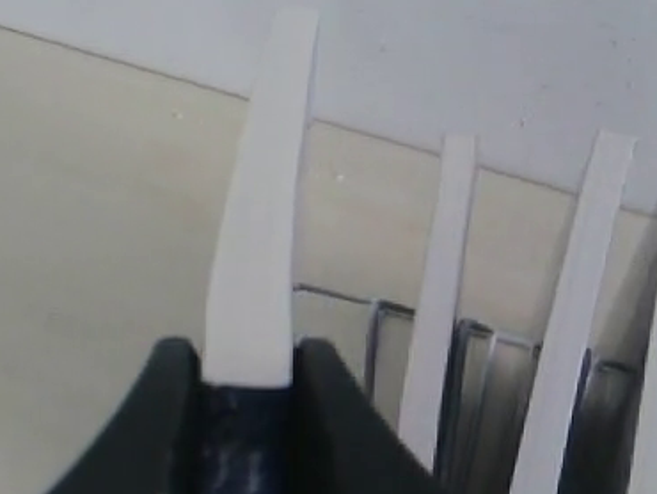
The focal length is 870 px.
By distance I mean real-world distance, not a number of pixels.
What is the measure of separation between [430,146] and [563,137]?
0.086 meters

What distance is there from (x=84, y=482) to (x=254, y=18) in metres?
0.467

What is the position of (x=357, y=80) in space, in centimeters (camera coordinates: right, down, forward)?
(1.8, -10.1, 53.0)

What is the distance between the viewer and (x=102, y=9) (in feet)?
1.895

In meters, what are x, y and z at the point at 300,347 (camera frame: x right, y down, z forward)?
(-0.004, 0.013, 0.115)

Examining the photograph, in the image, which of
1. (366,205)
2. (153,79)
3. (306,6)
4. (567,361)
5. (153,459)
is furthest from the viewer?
(153,79)

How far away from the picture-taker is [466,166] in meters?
0.286

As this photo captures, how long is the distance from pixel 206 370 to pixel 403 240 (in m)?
0.425

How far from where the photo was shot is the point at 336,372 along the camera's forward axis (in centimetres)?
10.7

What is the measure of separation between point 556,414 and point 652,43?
0.793 ft

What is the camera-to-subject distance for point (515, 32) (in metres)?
0.448

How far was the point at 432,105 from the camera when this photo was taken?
0.522m

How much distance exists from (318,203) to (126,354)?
0.485 ft

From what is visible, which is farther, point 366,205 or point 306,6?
point 366,205

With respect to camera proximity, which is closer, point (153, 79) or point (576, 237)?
point (576, 237)

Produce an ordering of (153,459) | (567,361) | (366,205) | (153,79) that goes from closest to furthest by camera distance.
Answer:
(153,459) < (567,361) < (366,205) < (153,79)

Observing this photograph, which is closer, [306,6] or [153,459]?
[153,459]

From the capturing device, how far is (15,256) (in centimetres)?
54.0

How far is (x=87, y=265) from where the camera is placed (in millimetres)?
533

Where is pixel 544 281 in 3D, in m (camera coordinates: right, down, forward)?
(0.120, 0.018, 0.508)

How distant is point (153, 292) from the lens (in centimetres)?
51.9

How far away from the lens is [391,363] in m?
0.483

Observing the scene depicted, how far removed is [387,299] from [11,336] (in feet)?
0.727
